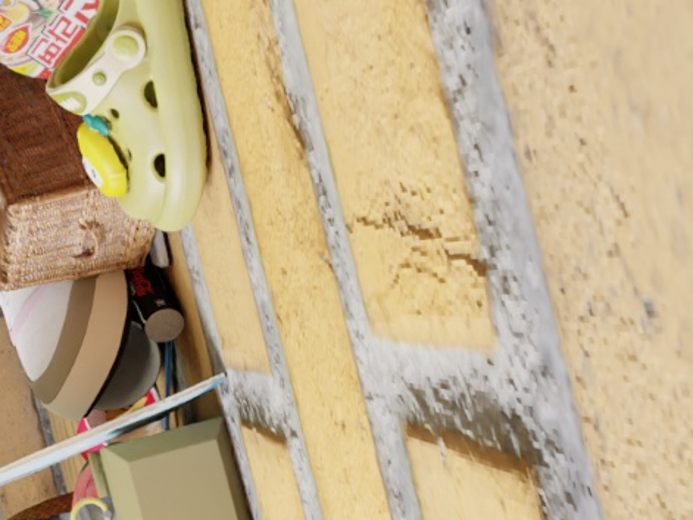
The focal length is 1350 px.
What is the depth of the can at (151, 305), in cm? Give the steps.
Opposite edges: (144, 258), (176, 340)
Physical size ≈ 6.5 cm
Size in pixels = √((176 - 144)² + (340 - 258)²) = 88 px
Depth = focal length · physical size / size in pixels = 1350 · 6.5 / 88 = 99.7 cm
